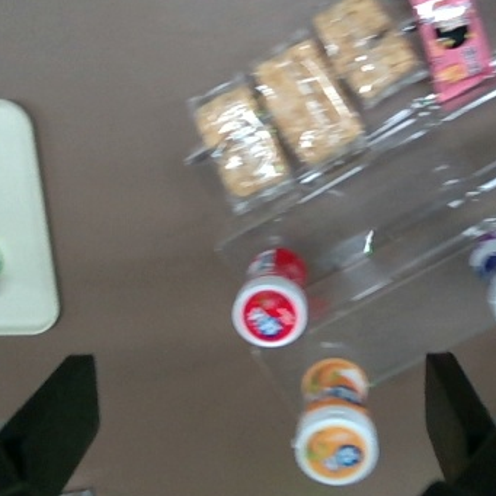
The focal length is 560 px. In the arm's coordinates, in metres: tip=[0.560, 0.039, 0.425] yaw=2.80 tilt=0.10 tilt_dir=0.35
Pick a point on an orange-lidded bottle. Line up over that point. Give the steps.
Orange-lidded bottle: pixel (336, 440)
Going straight down, the gripper lands at: (323, 146)
Gap right in the picture ≈ 0.013 m
Gap up in the picture ≈ -0.178 m
Picture right, in the arm's axes = (cos(yaw), sin(yaw)) = (cos(2.80), sin(2.80)) = (-0.942, 0.335)
Picture up, in the arm's axes = (-sin(yaw), cos(yaw)) = (-0.335, -0.942)
Move = gap right · picture right + gap up · picture up = 0.013 · (-0.942, 0.335) + (-0.178) · (-0.335, -0.942) = (0.047, 0.172) m
Target = tip + move = (0.560, 0.039) + (0.047, 0.172) = (0.607, 0.211) m
Length of the move = √(0.047² + 0.172²) = 0.178 m
Lined up before the move (within 0.02 m)? 0.178 ≥ 0.02, so no
